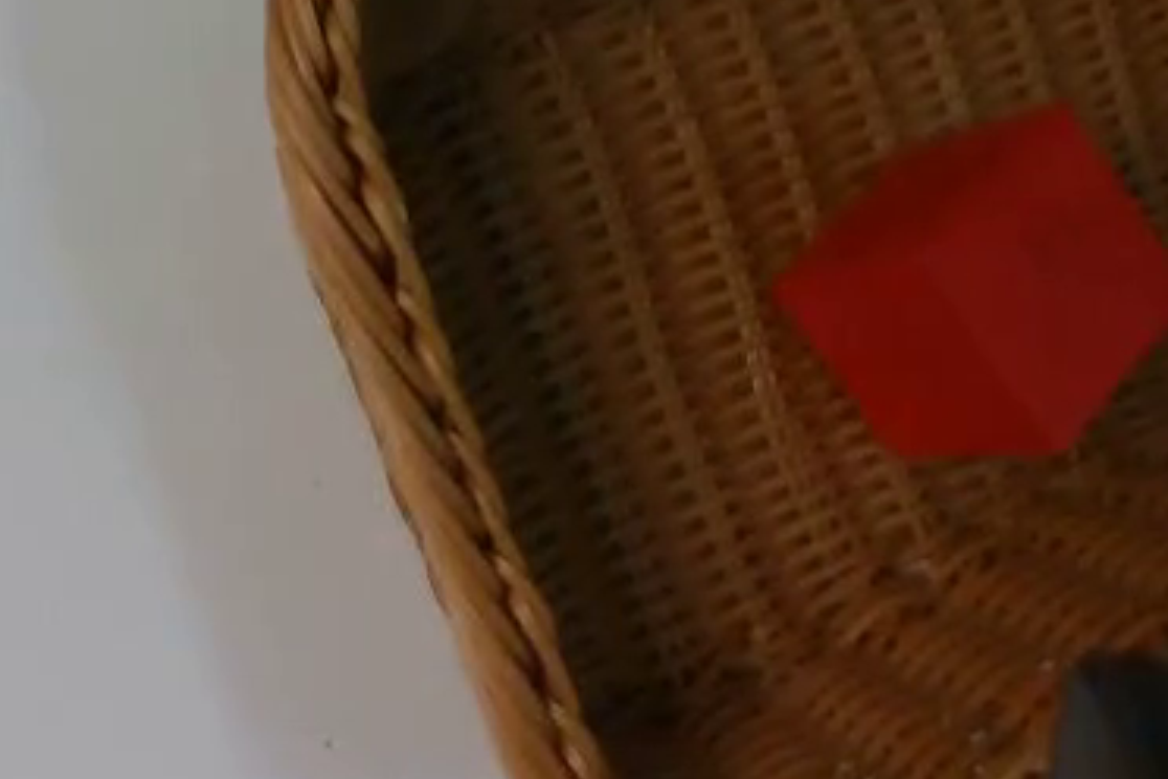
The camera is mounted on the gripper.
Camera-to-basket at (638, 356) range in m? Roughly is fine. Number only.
0.39
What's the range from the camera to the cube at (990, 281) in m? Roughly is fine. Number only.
0.36
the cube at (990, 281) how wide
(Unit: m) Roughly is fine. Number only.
0.07
